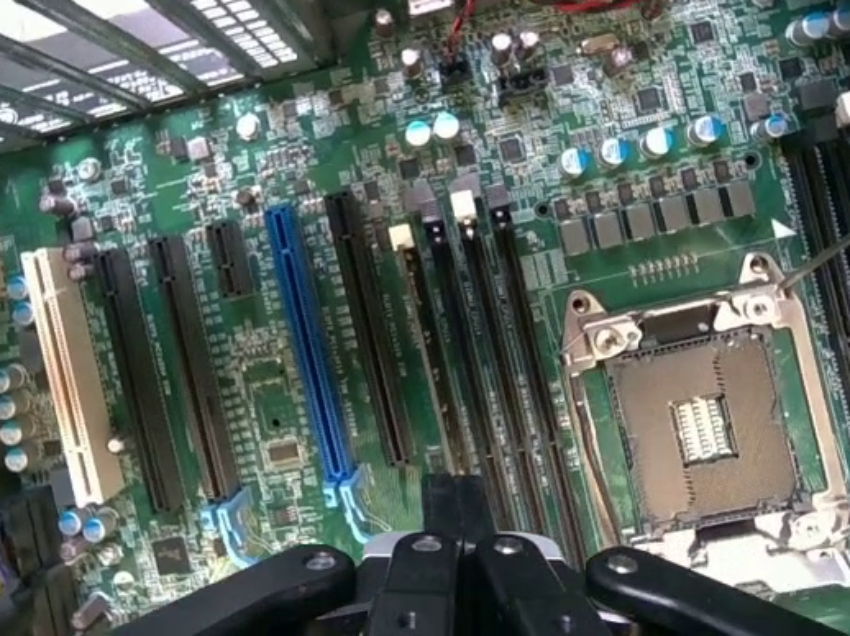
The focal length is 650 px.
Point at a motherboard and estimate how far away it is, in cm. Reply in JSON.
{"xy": [494, 259], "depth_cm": 21.1}
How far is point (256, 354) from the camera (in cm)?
22.0
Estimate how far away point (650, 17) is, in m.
0.204
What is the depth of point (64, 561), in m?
0.219
